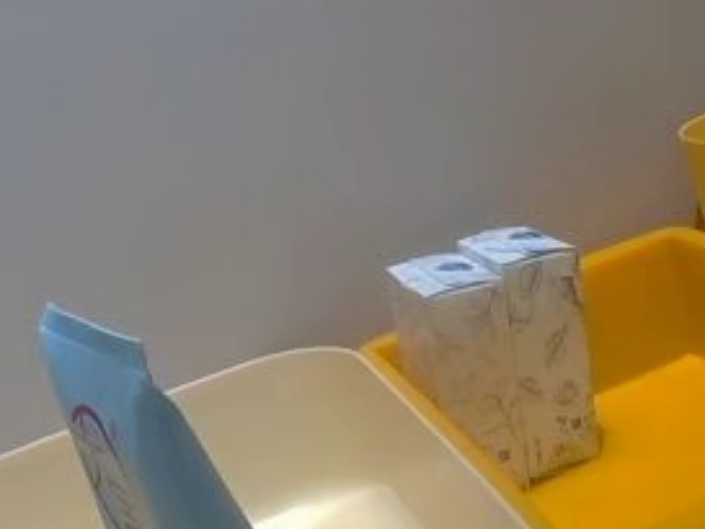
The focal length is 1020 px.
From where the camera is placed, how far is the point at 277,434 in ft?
1.572

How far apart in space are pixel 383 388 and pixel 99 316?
0.445 ft

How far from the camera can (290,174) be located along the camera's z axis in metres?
0.475

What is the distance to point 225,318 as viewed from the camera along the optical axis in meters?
0.479

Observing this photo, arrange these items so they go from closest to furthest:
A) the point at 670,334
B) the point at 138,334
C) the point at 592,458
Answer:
1. the point at 592,458
2. the point at 138,334
3. the point at 670,334

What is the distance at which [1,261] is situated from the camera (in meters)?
0.454

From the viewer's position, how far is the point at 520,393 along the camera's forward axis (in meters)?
0.424

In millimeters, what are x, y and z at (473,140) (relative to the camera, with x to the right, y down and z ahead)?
(58, -58, 491)

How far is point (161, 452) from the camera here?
208mm

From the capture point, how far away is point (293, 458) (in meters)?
0.481

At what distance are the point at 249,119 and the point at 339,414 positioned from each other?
0.136 metres

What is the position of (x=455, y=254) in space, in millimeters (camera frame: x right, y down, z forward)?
(47, -4, 461)

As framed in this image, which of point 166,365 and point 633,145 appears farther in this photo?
point 633,145

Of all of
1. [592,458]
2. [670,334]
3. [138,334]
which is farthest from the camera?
[670,334]

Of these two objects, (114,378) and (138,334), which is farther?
(138,334)

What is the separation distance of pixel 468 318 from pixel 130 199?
0.156 meters

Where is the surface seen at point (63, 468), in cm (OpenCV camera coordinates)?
(-12.6, 9.1, 46.6)

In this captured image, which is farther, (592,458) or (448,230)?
(448,230)

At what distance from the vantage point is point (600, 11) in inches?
19.45

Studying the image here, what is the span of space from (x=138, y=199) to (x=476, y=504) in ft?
0.720

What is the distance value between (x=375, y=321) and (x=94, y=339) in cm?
28.3

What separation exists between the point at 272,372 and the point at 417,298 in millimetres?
93

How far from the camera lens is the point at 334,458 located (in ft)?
1.570
